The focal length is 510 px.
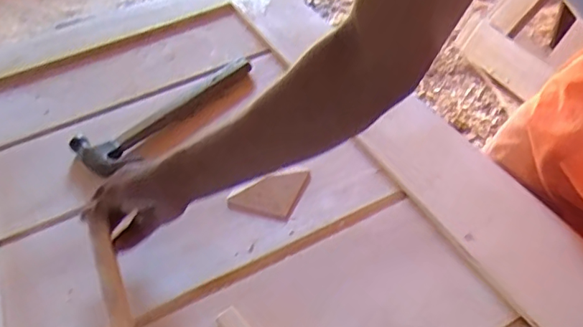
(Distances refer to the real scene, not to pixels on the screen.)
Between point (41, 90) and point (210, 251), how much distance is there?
21.05 inches

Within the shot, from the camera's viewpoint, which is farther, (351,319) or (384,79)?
(351,319)

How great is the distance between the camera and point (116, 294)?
589 mm

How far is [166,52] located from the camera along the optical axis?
3.213 ft

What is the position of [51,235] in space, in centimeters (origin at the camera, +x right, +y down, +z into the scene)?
(-33.3, 10.0, 71.3)

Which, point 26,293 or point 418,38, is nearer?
point 418,38

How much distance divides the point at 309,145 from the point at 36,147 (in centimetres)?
57.4

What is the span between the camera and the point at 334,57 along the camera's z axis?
47.2 centimetres

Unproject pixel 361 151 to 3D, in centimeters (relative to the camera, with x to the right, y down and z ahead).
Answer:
(10.0, -1.7, 73.7)

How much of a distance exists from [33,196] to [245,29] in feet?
1.68

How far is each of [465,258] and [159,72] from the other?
0.64m

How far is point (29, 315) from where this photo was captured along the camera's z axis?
0.62m

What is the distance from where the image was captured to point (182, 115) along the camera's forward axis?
84.6 cm

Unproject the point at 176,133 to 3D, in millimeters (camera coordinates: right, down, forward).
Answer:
(-183, -49, 823)

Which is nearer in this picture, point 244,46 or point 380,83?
point 380,83

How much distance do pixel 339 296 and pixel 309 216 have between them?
4.91 inches

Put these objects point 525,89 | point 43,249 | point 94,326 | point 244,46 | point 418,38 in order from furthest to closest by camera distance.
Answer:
point 525,89, point 244,46, point 43,249, point 94,326, point 418,38

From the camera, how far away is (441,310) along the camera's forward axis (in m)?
0.56

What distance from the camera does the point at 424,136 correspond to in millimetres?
729

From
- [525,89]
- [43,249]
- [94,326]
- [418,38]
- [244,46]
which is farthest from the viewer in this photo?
[525,89]

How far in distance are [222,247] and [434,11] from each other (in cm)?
38.5

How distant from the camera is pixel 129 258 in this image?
0.61 meters

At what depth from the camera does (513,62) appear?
6.095 ft
